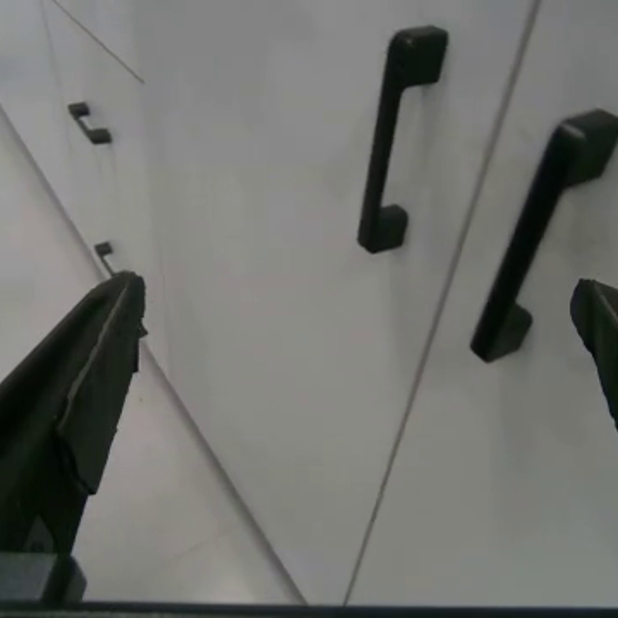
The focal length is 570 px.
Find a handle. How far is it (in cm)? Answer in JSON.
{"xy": [584, 138], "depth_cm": 17.5}
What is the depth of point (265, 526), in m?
0.625
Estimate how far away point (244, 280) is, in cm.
45.6
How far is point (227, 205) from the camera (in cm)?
43.6
